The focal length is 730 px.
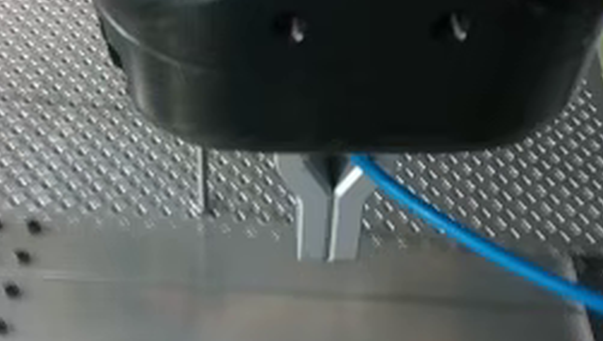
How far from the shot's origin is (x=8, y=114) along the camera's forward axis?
64.2 centimetres

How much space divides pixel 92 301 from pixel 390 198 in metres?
0.254

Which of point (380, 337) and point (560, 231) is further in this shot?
point (560, 231)

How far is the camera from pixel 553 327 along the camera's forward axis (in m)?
0.538

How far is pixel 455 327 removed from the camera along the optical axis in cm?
53.0

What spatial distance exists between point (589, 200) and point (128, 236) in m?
0.384

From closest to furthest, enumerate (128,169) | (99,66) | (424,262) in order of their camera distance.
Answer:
(424,262) < (128,169) < (99,66)

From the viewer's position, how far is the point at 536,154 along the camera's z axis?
0.664m

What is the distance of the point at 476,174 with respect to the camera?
0.639 metres

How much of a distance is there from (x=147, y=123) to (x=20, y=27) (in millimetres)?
193

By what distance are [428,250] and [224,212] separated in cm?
16.5

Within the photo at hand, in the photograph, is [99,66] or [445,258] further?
[99,66]

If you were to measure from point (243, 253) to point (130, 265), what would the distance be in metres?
0.086

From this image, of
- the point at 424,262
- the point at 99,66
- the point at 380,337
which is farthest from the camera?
the point at 99,66

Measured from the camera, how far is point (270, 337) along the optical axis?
1.672ft

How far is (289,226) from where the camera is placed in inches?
22.89

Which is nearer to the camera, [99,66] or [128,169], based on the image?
[128,169]

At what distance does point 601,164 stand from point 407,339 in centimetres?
26.9

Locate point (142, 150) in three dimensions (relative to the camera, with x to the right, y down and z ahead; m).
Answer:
(-0.137, -0.018, 0.627)

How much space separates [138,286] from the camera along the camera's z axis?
20.83 inches

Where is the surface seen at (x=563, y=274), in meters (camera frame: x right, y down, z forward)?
(0.198, 0.079, 0.561)

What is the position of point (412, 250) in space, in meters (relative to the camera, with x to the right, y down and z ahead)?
(0.087, 0.063, 0.575)

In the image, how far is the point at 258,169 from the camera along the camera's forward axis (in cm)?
62.2
